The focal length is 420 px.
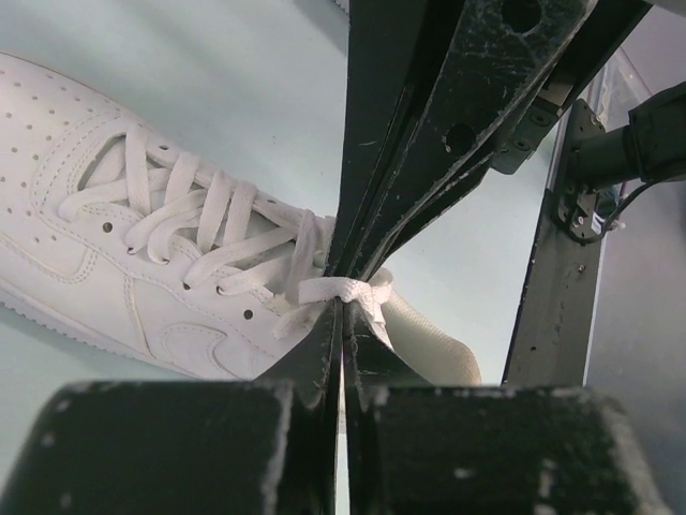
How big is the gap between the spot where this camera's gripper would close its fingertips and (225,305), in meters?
0.04

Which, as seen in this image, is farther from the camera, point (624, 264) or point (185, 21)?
point (624, 264)

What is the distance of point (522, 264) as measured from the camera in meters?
0.43

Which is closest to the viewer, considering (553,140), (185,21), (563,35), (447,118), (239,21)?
(563,35)

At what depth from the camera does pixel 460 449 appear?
3.2cm

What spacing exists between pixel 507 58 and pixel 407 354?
17.0 cm

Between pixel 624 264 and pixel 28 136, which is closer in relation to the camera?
pixel 28 136

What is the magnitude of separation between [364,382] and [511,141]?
0.338 ft

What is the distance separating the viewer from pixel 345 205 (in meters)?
0.13

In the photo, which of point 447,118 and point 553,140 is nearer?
point 447,118

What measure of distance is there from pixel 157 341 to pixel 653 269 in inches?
26.84

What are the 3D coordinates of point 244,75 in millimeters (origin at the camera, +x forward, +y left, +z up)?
(284, 69, 126)

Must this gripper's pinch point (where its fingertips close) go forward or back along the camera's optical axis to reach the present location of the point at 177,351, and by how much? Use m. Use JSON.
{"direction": "forward", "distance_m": 0.030}

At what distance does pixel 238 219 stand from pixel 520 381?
1.101ft

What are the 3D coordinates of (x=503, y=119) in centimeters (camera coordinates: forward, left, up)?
(9.6, -3.6, 3.2)

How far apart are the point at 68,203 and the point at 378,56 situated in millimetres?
128

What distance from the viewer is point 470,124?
0.326 ft

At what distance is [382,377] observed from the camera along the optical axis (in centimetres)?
8.3

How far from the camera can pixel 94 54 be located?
0.23 meters

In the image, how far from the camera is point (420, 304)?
34.2 cm

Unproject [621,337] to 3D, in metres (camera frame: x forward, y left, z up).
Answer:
(0.517, -0.342, -0.096)

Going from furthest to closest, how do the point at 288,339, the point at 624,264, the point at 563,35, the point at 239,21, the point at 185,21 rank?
the point at 624,264
the point at 239,21
the point at 185,21
the point at 288,339
the point at 563,35

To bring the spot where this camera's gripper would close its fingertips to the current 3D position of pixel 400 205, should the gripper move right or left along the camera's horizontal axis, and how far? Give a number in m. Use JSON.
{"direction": "right", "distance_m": 0.018}

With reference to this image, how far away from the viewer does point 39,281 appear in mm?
172

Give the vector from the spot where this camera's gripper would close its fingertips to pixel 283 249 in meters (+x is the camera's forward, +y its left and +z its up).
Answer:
(0.022, 0.024, 0.022)

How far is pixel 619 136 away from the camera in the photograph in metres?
0.46

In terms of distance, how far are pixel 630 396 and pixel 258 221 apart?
541mm
